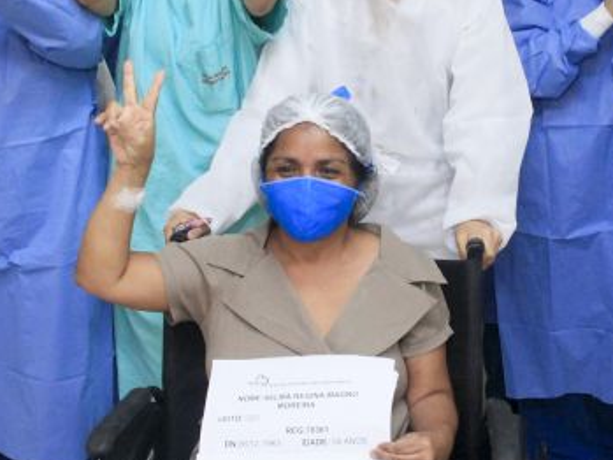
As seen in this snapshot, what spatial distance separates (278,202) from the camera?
1.81 meters

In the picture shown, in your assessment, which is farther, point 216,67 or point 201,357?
point 216,67

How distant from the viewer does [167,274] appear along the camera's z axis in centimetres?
188

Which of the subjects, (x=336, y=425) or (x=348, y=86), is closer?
(x=336, y=425)

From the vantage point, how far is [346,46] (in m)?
2.36

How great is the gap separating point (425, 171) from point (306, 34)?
362 mm

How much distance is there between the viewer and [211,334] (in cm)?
188

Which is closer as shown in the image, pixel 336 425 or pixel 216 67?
pixel 336 425

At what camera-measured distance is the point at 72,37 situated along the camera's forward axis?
2170 mm

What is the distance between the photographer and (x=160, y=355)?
2.38 meters

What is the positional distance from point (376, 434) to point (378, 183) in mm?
421

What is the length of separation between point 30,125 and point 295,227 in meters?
0.70

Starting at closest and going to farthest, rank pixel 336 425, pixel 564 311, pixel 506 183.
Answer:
pixel 336 425 → pixel 506 183 → pixel 564 311

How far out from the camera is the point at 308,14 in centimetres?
237

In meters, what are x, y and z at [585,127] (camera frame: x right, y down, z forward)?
(0.60, -0.22, 2.53)

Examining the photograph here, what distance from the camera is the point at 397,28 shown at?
7.66 feet

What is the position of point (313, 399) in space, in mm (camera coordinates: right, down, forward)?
(11, 250, 1772)

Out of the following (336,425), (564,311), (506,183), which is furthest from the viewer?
(564,311)

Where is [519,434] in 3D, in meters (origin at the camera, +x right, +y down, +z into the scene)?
(0.32, 0.30, 1.77)

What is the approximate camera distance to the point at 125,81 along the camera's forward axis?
1806 mm

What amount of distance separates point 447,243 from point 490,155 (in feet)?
0.77

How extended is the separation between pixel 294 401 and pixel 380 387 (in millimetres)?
129

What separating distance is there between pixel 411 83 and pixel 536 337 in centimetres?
71
